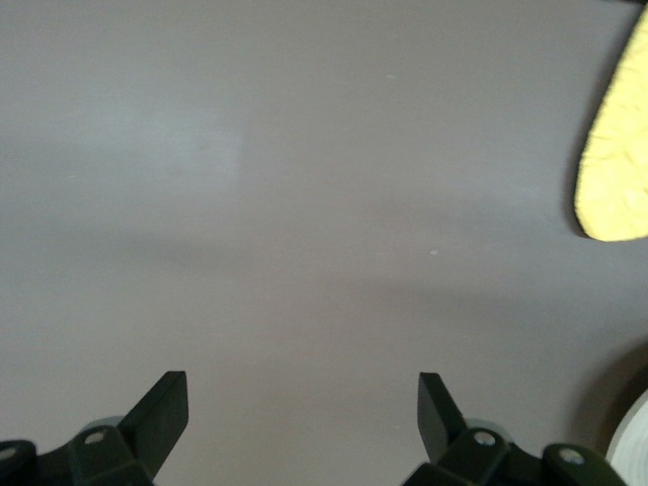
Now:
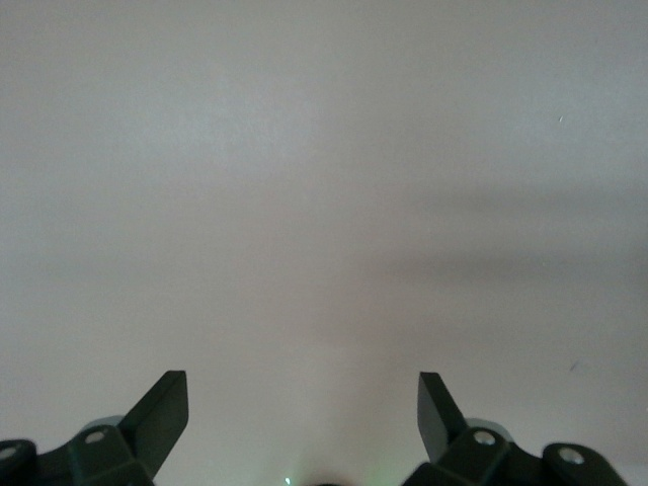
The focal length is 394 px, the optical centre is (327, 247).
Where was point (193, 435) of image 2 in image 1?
out of view
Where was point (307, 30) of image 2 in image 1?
[110, 81]
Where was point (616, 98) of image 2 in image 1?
[502, 237]
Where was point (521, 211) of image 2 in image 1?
[374, 358]
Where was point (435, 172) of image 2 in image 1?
[266, 293]
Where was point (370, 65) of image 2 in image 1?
[191, 141]
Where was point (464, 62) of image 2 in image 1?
[315, 158]
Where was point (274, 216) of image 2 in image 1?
[48, 316]
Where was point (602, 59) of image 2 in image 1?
[490, 186]
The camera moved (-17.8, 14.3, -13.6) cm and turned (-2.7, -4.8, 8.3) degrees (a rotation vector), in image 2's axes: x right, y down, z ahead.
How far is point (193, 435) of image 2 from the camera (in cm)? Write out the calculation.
Match in image 1: out of view, so can't triangulate
Depth by eye ≈ 69.4 cm
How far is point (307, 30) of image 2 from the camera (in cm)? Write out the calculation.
Match in image 1: (110, 81)
Lens distortion: small
Corrected for the turn = (110, 81) rotated by (2.7, 4.8, -8.3) degrees = (126, 97)
Parallax in x = 126 − 307 = -181 px
Pixels from centre = 126 − 327 = -201 px
Depth = (focal length × move right − pixels from centre × move ahead) / parallax = (394 × (-17.8) − (-201) × (-13.6)) / (-181) = (-7013.2 − 2733.6) / (-181) = -9746.8 / (-181) = 53.8 cm
